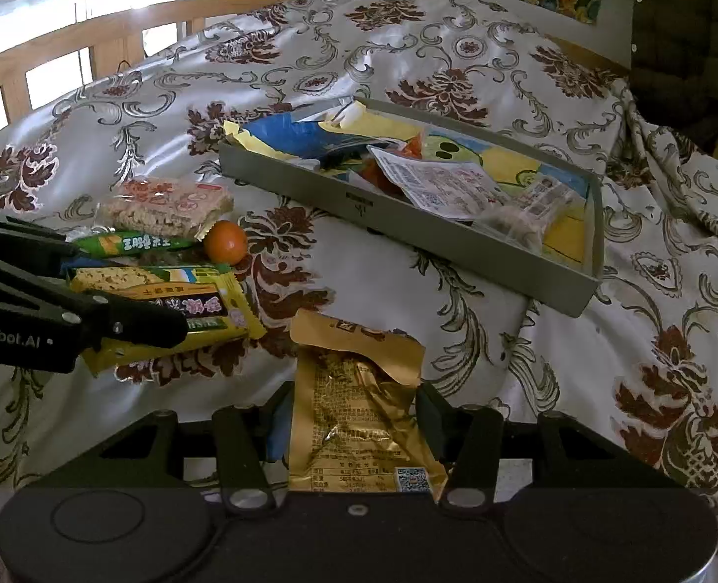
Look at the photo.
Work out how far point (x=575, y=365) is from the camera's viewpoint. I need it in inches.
8.1
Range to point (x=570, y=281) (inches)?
8.7
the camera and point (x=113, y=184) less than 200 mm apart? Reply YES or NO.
NO
